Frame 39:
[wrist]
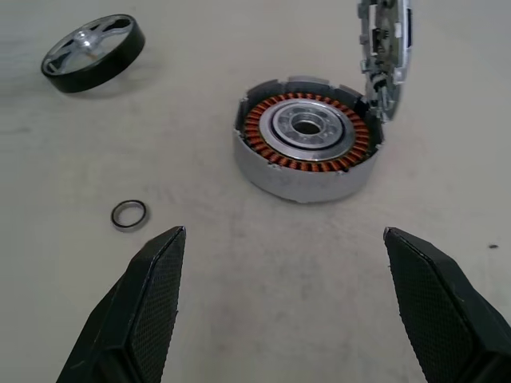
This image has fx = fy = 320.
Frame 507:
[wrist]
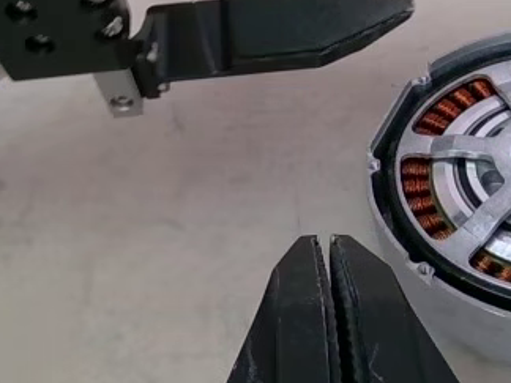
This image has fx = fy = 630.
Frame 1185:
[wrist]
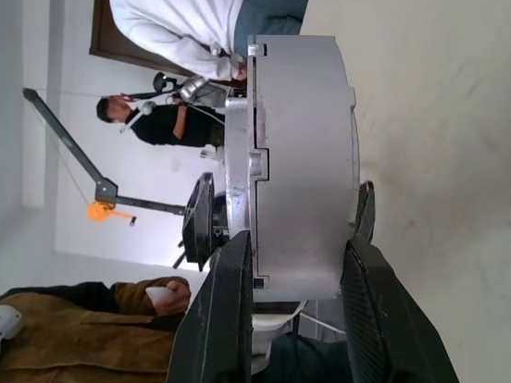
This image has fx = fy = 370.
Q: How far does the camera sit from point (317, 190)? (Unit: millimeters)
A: The range from the camera to point (317, 190) is 85 mm.
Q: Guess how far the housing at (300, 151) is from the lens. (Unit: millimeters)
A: Along the camera's viewing axis, the housing at (300, 151) is 84 mm out.
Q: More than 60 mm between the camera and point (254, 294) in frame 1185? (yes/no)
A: Yes
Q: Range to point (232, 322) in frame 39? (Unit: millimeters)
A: Point (232, 322) in frame 39 has a depth from the camera of 125 mm.
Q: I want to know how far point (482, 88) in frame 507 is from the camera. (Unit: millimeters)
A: Relative to the camera, point (482, 88) in frame 507 sits at a depth of 163 mm.
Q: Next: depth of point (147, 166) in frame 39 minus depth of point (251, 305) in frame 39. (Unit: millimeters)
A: The additional distance from the camera to point (147, 166) in frame 39, beyond point (251, 305) in frame 39, is 57 mm.
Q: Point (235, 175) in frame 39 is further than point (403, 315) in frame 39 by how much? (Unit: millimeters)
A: Subtracting the depth of point (403, 315) in frame 39 from that of point (235, 175) in frame 39 gives 95 mm.
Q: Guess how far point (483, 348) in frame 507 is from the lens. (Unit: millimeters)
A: The camera sees point (483, 348) in frame 507 at a depth of 145 mm.
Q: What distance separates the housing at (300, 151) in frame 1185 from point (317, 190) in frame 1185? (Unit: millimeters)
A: The vector from the housing at (300, 151) in frame 1185 to point (317, 190) in frame 1185 has a length of 10 mm.
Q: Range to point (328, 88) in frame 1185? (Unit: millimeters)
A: In camera coordinates, point (328, 88) in frame 1185 has a depth of 89 mm.
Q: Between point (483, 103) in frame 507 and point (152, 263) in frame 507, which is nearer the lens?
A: In the comparison between point (152, 263) in frame 507 and point (483, 103) in frame 507, the closer to the camera is point (483, 103) in frame 507.
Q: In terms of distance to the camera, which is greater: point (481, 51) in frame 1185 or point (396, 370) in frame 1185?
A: Of the pair point (481, 51) in frame 1185 and point (396, 370) in frame 1185, the one farther out is point (481, 51) in frame 1185.
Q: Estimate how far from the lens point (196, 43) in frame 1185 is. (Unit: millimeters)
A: The camera depth at point (196, 43) in frame 1185 is 1282 mm.
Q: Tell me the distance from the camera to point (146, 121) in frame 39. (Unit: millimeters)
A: The camera depth at point (146, 121) in frame 39 is 218 mm.
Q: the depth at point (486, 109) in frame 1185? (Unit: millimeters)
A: In camera coordinates, point (486, 109) in frame 1185 has a depth of 188 mm.
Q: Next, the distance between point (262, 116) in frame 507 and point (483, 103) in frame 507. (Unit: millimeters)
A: The direct distance between point (262, 116) in frame 507 and point (483, 103) in frame 507 works out to 74 mm.
